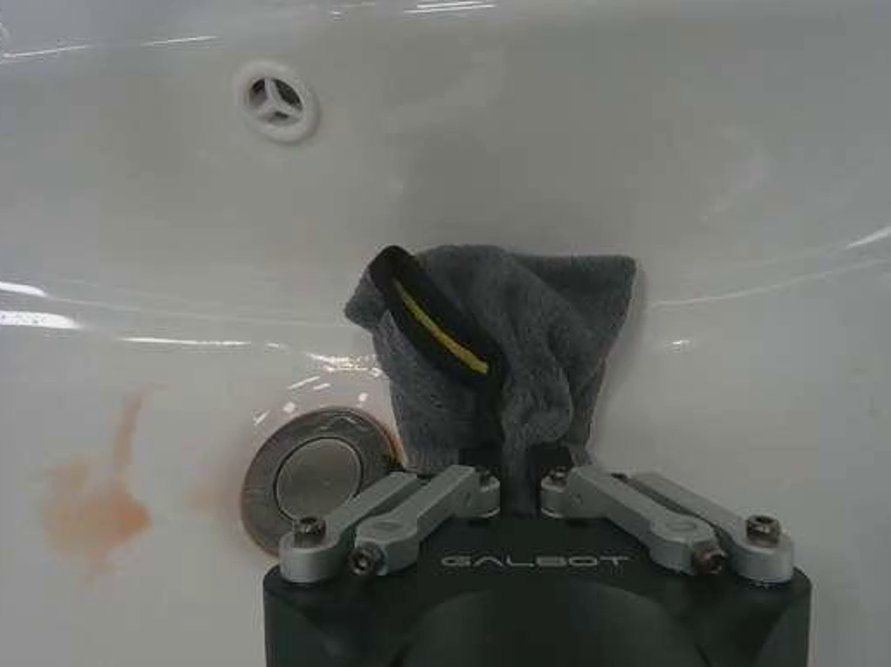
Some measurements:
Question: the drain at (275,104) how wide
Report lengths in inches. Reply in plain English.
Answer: 1.1 in, roughly.

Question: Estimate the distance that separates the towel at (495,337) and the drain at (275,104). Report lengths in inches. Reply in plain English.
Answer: It's about 4.1 in.

